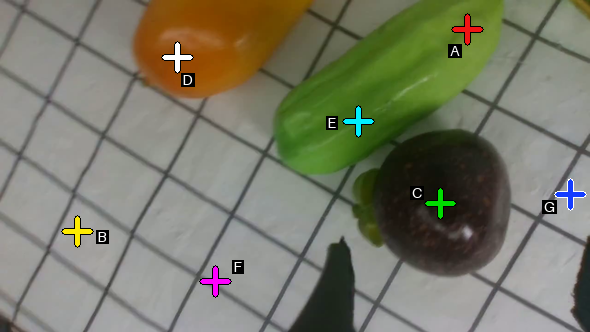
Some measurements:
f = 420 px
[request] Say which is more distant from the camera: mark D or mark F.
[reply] Mark F
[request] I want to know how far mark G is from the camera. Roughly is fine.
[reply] ~21 centimetres
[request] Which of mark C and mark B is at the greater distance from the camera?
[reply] Mark B
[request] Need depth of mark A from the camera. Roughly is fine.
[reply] ~19 centimetres
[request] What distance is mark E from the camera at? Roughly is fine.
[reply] ~19 centimetres
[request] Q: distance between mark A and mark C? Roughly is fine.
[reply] ~8 centimetres
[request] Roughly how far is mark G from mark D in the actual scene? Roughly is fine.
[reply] ~21 centimetres
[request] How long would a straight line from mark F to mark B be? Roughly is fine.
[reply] ~10 centimetres
